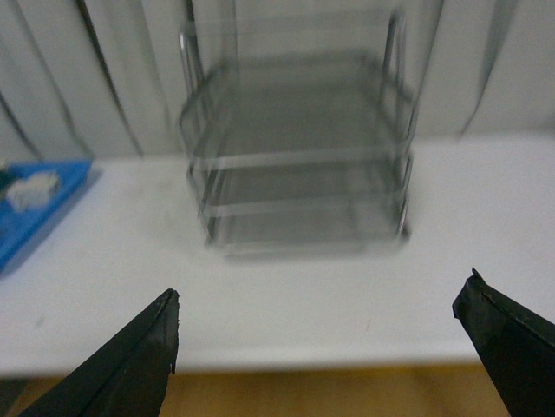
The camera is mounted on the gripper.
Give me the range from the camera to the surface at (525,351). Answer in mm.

77 millimeters.

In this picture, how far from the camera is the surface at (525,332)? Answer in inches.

3.0 inches.

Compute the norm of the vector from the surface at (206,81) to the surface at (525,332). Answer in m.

0.580 meters.

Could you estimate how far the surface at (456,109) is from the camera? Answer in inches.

25.2 inches.

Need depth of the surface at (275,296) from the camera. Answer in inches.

17.1 inches.

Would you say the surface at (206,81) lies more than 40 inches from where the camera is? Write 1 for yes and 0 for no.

0

